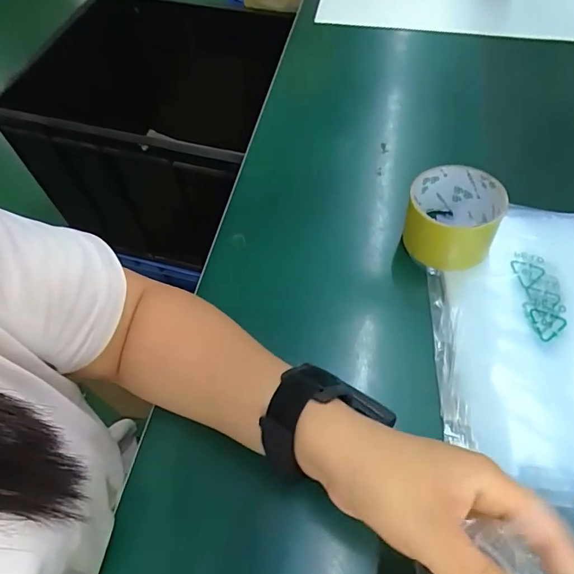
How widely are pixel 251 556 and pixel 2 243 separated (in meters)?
0.294

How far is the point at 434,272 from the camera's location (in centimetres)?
40.4

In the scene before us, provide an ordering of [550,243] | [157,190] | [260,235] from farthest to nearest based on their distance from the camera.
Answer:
[260,235] > [157,190] > [550,243]

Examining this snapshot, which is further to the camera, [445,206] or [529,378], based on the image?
[445,206]

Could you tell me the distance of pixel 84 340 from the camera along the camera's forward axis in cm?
27.5

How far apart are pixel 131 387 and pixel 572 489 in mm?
327

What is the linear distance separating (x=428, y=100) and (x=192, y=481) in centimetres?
64.9

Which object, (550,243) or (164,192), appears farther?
(164,192)

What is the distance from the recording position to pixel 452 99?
0.669m

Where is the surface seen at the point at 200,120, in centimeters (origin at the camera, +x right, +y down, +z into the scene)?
(-25.0, -47.8, 124.3)

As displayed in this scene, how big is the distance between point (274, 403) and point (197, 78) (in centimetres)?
107.1

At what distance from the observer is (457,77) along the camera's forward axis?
64.0cm

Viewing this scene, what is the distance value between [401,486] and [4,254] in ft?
0.745

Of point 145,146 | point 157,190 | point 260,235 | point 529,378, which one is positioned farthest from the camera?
point 260,235

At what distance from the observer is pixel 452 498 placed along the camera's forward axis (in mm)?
198

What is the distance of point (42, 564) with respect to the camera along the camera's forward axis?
0.202m

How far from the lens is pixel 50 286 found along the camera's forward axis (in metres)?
0.246

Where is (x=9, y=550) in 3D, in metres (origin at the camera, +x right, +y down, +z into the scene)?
(-0.118, 0.112, 0.184)

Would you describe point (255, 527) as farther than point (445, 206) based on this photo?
No

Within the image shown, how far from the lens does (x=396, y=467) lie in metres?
0.207

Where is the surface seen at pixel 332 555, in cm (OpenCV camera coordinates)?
(3.5, 21.2, 34.1)

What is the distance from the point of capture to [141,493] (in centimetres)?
35.1

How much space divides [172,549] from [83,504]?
0.163 m
